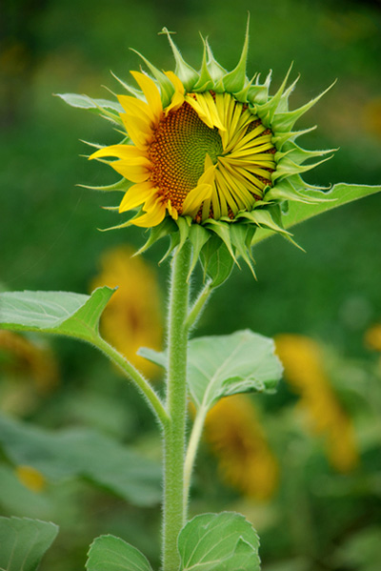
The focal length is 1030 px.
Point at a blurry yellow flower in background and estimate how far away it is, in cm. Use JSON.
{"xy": [318, 398], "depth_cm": 116.9}
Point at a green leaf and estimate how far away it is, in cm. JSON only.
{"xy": [227, 365], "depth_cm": 75.3}
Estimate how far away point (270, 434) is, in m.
1.247
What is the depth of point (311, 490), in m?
1.223
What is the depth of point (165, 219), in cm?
56.4
